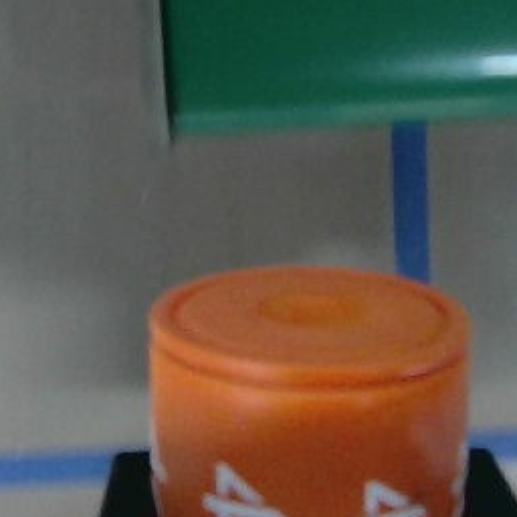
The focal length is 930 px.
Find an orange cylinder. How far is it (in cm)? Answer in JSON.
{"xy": [309, 382], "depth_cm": 11.2}
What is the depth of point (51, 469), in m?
0.27
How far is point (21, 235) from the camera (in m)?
0.27
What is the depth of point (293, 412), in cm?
11.2
